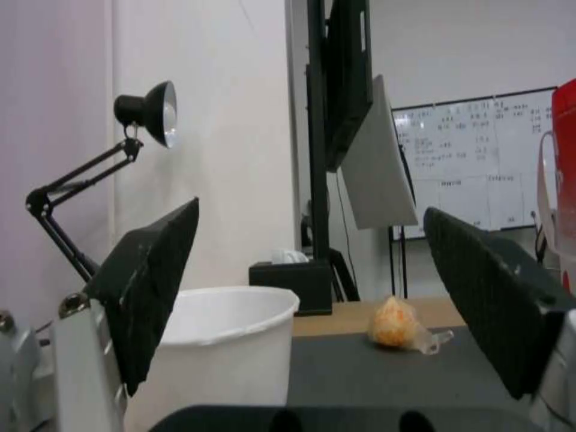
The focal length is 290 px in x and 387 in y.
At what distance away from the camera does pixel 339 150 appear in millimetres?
1075

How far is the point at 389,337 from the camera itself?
0.458m

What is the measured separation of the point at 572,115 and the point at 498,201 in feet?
9.275

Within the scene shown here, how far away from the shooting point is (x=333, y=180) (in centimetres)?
292.9

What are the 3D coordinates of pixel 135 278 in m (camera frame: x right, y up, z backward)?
(-0.044, -0.013, -0.085)

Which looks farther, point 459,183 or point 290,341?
point 459,183

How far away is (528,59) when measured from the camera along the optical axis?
8.920 ft

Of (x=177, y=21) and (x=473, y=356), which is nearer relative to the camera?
(x=473, y=356)

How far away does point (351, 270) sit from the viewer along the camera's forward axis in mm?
2934

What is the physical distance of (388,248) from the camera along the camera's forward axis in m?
2.896

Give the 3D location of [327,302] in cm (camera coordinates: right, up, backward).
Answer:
(10.1, -15.0, -69.6)

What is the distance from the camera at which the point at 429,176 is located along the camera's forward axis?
8.789ft

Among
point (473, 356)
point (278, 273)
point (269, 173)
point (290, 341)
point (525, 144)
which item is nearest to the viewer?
point (290, 341)

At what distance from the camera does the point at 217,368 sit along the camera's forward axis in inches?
9.94

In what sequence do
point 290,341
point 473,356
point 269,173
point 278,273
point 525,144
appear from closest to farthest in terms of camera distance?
point 290,341, point 473,356, point 278,273, point 269,173, point 525,144

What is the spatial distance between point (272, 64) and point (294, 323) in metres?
0.557

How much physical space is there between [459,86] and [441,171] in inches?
26.07

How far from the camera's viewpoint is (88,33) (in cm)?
85.2

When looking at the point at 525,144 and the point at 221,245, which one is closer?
the point at 221,245

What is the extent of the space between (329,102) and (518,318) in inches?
38.72

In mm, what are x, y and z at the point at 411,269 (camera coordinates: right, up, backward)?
(1246, -380, -2864)

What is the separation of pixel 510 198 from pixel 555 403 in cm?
328.9

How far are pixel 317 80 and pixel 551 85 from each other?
2.981m
